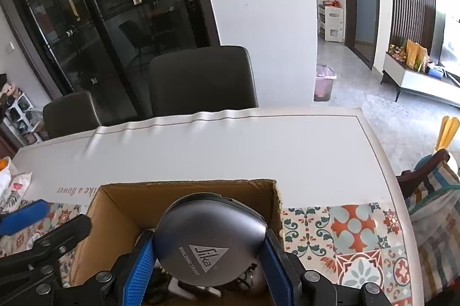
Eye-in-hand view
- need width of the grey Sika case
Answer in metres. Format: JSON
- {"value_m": 0.052}
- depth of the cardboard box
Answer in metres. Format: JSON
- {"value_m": 0.317}
